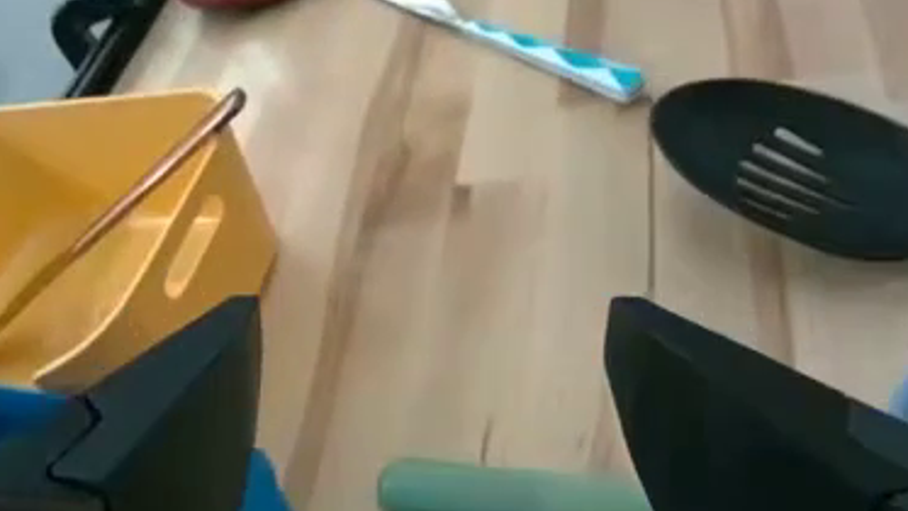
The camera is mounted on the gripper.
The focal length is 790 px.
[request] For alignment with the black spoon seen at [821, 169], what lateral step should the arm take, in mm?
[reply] Right: 155 mm.
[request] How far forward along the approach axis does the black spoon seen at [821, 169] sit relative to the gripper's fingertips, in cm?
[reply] ~17.4 cm.
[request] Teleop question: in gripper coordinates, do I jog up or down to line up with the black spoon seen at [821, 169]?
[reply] Down.
